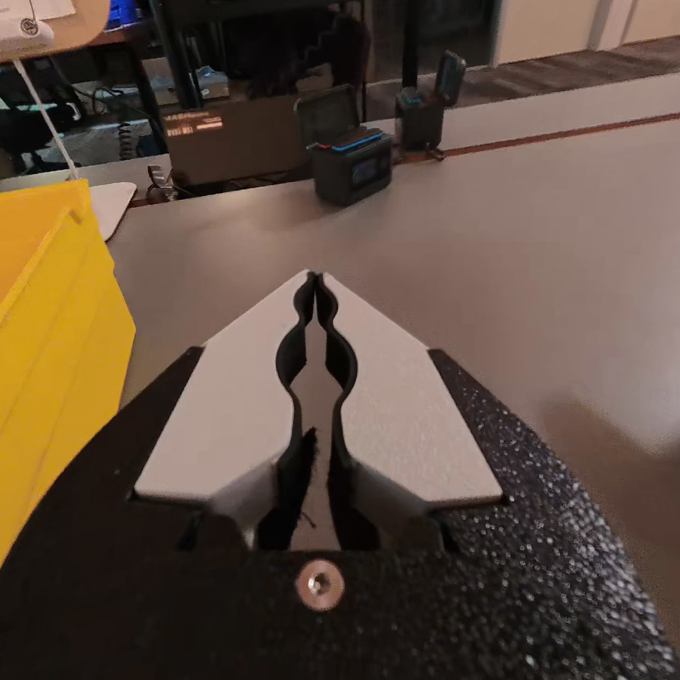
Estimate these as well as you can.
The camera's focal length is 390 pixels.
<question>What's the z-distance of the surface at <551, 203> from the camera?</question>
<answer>35.1 cm.</answer>
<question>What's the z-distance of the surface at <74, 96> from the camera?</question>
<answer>184.0 cm.</answer>
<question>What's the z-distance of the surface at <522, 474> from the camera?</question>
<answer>7.1 cm.</answer>
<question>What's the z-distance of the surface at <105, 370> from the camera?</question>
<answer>20.0 cm.</answer>
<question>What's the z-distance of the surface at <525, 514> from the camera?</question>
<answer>6.6 cm.</answer>
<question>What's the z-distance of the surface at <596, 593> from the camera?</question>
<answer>5.7 cm.</answer>
